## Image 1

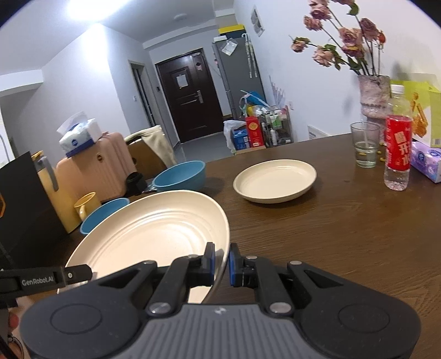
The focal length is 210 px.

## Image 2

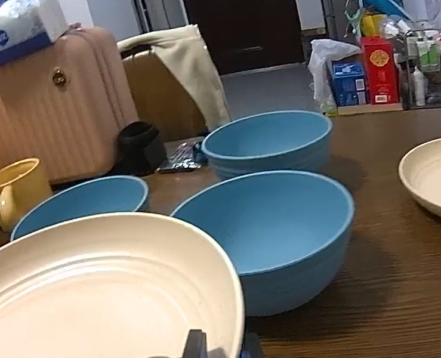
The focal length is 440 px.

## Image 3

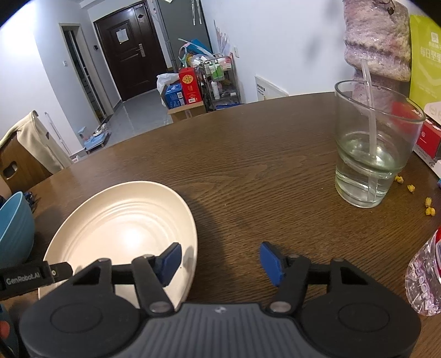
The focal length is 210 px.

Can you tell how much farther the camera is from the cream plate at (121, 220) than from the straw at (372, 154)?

That's about 7 centimetres.

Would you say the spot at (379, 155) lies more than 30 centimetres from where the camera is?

no

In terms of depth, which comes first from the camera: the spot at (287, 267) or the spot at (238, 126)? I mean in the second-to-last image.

It looks like the spot at (287, 267) is nearer.

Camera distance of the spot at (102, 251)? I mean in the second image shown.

Maybe 22 centimetres.

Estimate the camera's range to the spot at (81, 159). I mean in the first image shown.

The depth is 61 centimetres.

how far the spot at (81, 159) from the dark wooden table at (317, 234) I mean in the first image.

Roughly 76 centimetres in a straight line.

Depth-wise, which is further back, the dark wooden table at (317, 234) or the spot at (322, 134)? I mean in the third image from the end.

Looks like the spot at (322, 134).

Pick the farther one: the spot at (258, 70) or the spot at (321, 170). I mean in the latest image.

That's the spot at (258, 70).

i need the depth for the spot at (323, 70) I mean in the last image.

Roughly 49 centimetres from the viewpoint.

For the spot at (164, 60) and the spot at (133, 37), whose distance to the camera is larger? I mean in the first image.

The spot at (164, 60) is deeper.

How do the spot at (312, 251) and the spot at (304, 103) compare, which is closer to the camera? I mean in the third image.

The spot at (312, 251) is nearer.

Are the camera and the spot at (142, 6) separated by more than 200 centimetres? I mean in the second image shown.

yes

